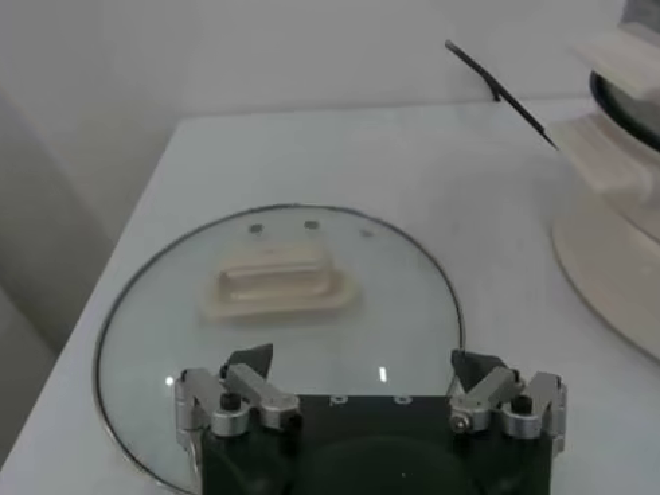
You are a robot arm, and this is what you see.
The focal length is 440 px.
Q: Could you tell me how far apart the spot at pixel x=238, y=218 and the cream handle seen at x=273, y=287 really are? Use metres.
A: about 0.137 metres
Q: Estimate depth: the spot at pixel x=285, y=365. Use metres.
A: about 0.322 metres
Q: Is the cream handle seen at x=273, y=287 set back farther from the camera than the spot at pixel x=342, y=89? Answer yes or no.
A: no
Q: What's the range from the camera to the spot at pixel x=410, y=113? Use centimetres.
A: about 61.7 centimetres
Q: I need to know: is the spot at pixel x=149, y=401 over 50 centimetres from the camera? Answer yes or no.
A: no
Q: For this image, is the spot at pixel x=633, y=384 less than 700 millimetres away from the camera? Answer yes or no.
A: yes
